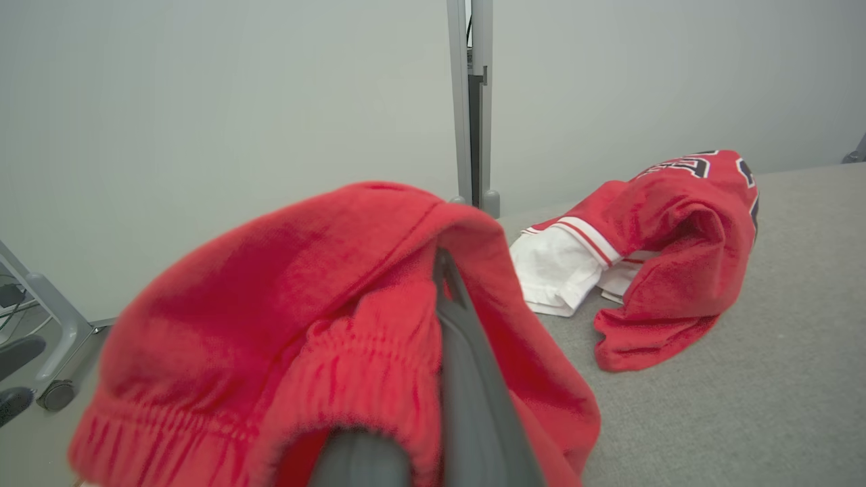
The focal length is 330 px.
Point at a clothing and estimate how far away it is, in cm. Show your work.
Pixel: (653, 241)
Endpoints: (607, 182), (698, 338)
Span in pixels = √((698 − 607)² + (338 − 182)²) = 181 px
Physical span ≈ 15.5 cm
Depth = focal length × physical span / span in pixels = 330 × 15.5 / 181 = 28.3 cm
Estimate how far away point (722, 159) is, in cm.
25.5
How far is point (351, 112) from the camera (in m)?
0.61
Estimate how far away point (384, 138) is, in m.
0.64
